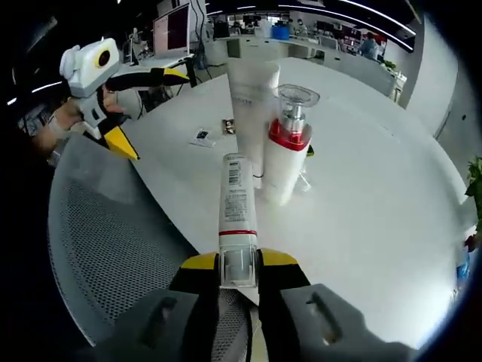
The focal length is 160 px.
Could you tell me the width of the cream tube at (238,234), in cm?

~2.7 centimetres

